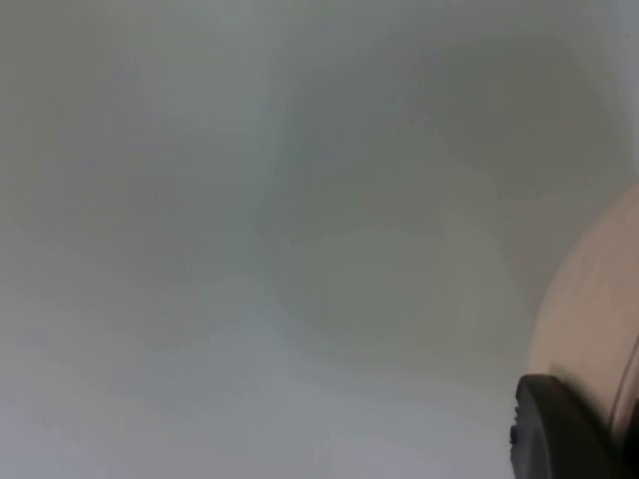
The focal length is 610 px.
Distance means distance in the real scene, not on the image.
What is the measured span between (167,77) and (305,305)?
86mm

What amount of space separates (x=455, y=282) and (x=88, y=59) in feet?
0.466

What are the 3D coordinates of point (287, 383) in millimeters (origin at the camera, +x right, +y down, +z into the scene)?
(-13, 46, 212)

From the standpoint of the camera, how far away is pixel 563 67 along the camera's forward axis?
0.222m

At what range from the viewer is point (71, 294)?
0.628 ft

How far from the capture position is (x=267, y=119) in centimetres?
19.8

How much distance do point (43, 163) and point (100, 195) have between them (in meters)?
0.018

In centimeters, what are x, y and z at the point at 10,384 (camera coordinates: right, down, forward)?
(-9.6, 4.1, 19.0)

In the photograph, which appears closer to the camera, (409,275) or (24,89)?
(24,89)

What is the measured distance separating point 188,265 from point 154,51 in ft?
0.220

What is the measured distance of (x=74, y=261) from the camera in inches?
7.49

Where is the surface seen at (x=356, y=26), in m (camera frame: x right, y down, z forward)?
(0.011, -0.072, 0.198)

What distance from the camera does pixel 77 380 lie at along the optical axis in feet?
0.640

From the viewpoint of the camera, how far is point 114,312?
0.195 meters

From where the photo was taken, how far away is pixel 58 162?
0.609 ft

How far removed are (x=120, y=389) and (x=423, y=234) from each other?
0.115 m

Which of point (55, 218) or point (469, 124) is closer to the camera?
point (55, 218)

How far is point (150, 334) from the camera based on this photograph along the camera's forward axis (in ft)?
0.652

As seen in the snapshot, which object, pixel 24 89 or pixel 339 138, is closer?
pixel 24 89

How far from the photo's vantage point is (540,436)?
0.100 m

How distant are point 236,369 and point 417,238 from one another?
78mm
